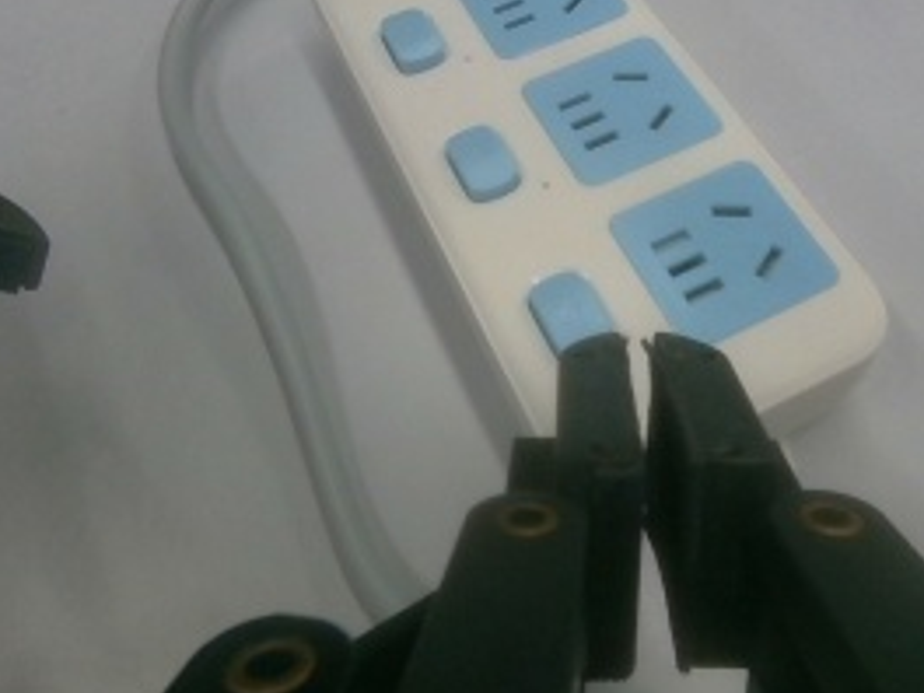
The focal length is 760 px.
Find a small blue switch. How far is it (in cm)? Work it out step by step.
Location: (568, 306)
Edges: (541, 324), (597, 296)
Size in the image = sqrt((597 - 541)^2 + (324 - 296)^2) = 63 px
Actual size: about 1.2 cm
Distance from the camera = focal length * actual size / size in the image = 760 * 1.2 / 63 = 14.5 cm
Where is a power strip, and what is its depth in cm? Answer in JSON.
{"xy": [617, 215], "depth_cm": 15.4}
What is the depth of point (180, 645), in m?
0.149
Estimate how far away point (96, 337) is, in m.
0.181
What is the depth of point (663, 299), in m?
0.146
